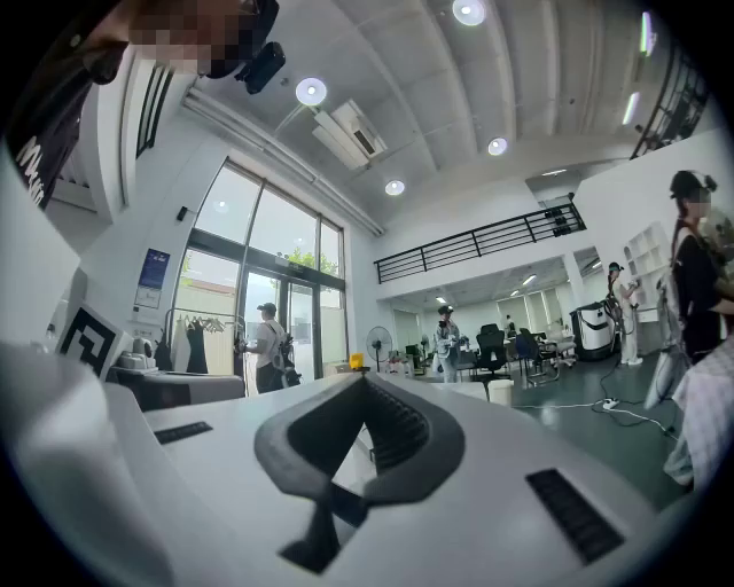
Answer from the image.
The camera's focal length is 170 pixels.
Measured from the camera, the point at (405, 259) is 5.00 m away.
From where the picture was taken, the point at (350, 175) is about 4.59 m away.
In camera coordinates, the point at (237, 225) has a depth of 2.51 m.
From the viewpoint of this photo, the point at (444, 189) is 4.58 m away.
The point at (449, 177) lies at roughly 4.50 m from the camera.
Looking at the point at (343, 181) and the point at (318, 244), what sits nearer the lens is the point at (318, 244).
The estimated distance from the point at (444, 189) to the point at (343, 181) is 3.09 m.
